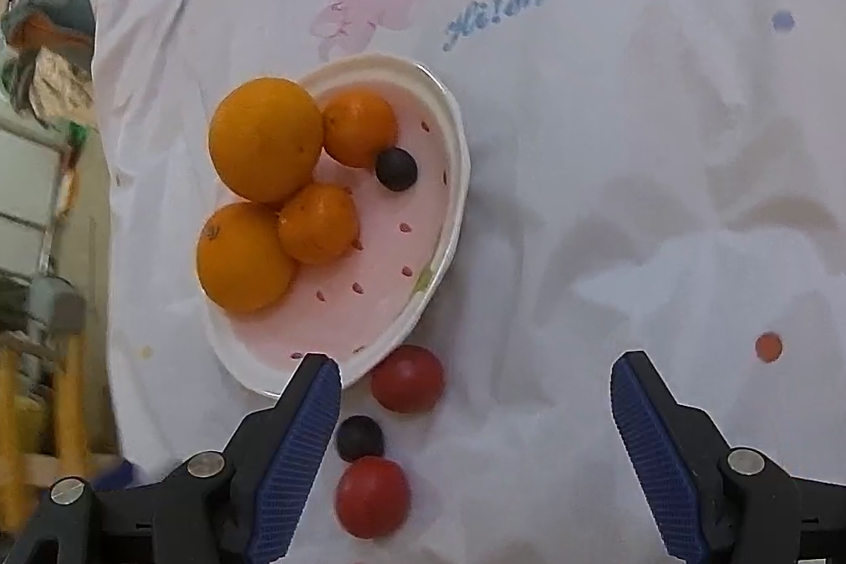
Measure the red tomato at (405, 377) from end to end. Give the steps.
Actual span ≈ 3.0 cm
Endpoints: (388, 357), (432, 408)
Span in the image = √((432 − 388)² + (408 − 357)²) = 67 px
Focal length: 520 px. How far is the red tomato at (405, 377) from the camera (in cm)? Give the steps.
Depth = focal length × actual span / span in the image = 520 × 3.0 / 67 = 23.3 cm
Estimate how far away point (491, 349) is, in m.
0.216
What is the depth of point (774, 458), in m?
0.138
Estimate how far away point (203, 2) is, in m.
0.450
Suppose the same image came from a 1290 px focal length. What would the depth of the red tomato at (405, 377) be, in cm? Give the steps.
Depth = focal length × actual span / span in the image = 1290 × 3.0 / 67 = 57.8 cm
